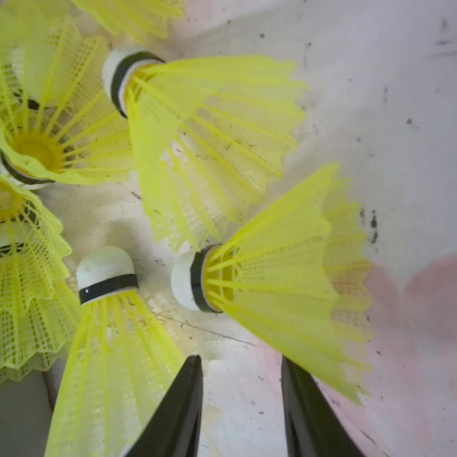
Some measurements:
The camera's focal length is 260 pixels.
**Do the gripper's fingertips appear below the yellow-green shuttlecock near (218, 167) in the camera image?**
yes

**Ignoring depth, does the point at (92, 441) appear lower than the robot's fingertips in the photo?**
yes

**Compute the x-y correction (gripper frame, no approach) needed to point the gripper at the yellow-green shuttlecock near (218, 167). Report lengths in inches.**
left: 0.4 inches, up: 2.2 inches

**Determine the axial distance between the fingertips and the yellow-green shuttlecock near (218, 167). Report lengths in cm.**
5.3 centimetres

